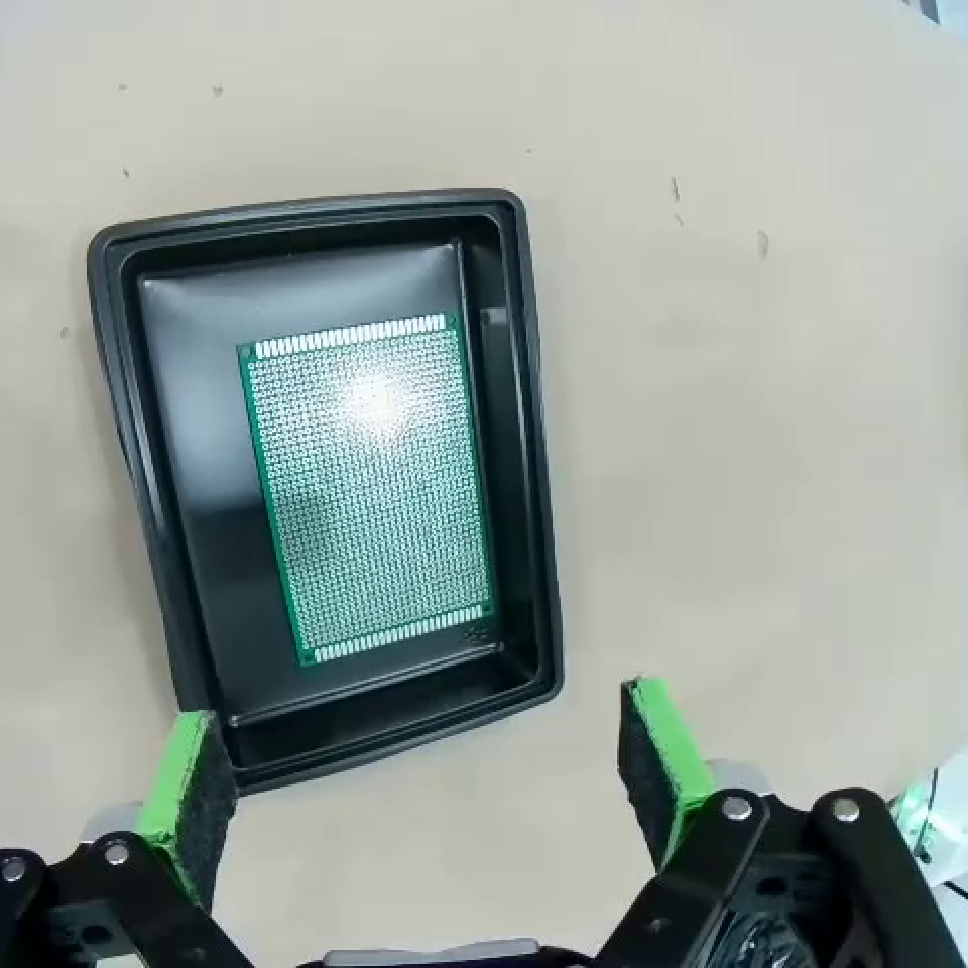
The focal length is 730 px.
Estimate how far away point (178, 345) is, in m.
0.222
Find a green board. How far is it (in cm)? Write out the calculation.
Pixel: (357, 408)
Opposite edges: (347, 327), (399, 639)
Apparent size = √((399 − 347)² + (639 − 327)²) = 316 px
Real size ≈ 11.7 cm
Distance from the camera = focal length × real size / apparent size = 730 × 11.7 / 316 = 27.0 cm
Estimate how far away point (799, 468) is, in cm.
34.3
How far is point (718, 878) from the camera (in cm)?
8.3
